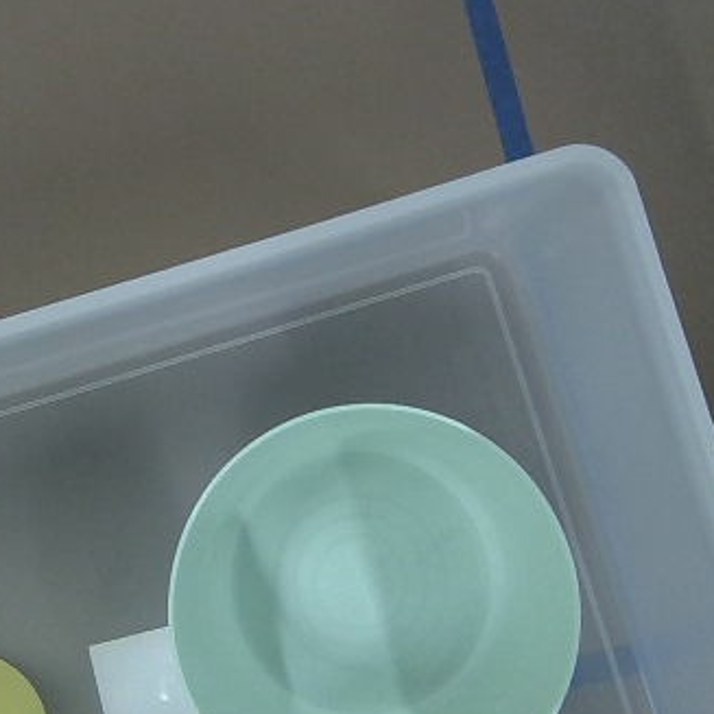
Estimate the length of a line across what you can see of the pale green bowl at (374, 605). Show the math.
Physical size ≈ 11.9 cm
Opposite edges: (171, 612), (577, 612)
Size in the image = 577 - 171 = 406 px
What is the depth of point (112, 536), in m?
0.345
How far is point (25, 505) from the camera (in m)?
0.346
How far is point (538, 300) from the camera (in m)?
0.341
